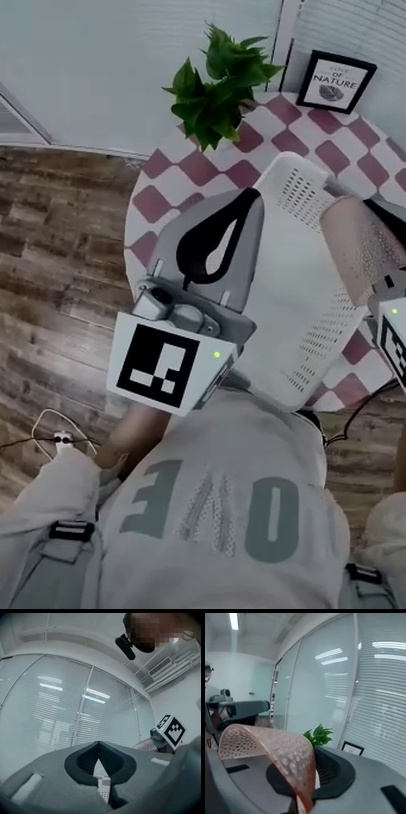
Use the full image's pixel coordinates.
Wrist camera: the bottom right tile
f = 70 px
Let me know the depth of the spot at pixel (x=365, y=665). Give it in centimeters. It's 34.9 centimeters away.
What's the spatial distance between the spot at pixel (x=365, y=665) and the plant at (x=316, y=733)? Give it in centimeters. I'd say 63.6 centimeters.
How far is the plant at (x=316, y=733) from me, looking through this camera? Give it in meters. Maybe 0.501 meters.
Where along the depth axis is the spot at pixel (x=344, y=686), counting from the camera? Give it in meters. Looks like 0.506 meters.
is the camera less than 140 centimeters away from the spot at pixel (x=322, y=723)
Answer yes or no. yes
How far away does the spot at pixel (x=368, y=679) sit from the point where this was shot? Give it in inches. The camera is 13.7 inches from the spot at pixel (x=368, y=679).
